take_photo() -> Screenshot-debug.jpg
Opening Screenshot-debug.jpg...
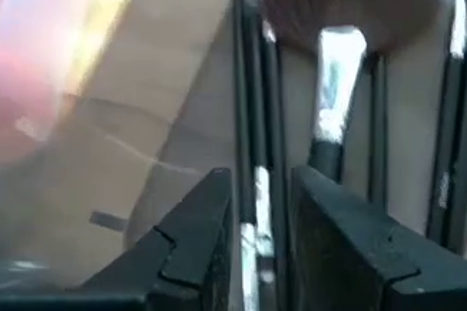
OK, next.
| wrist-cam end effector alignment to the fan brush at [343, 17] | 3.9 centimeters to the right; 2.5 centimeters up. |
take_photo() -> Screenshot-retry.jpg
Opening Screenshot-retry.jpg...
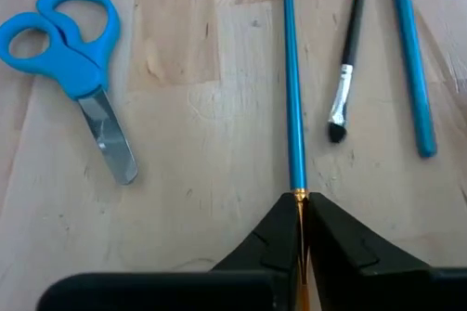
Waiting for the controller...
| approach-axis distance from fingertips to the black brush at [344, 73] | 4.7 centimeters. |
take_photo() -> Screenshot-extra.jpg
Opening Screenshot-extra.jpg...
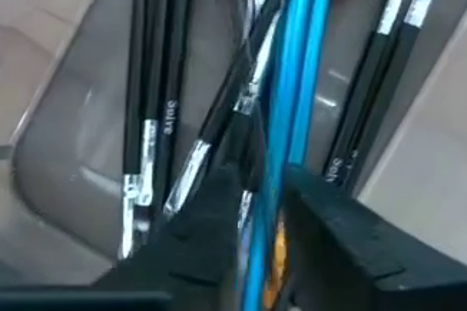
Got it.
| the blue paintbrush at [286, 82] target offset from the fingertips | 0.9 centimeters to the right; 1.2 centimeters up; 4.9 centimeters forward. |
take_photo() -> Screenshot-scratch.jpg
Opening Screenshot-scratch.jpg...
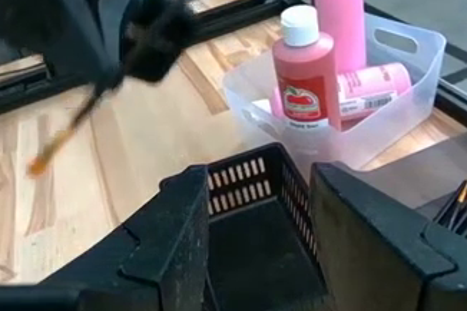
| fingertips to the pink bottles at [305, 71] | 26.1 centimeters. |
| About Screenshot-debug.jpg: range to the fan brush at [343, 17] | 19.5 centimeters. |
